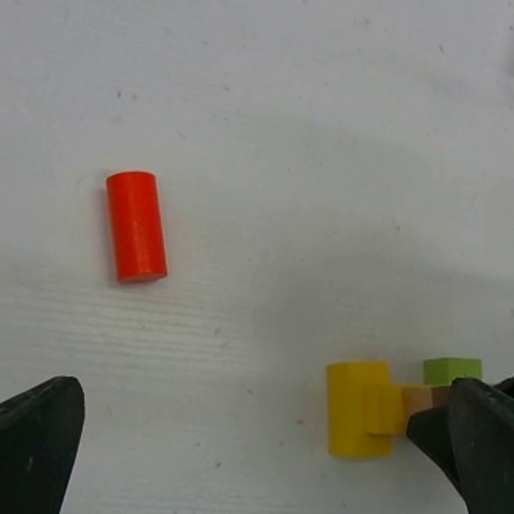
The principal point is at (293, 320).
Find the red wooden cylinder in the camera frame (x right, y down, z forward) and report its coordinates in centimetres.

(-7.4, -4.5, 28.6)

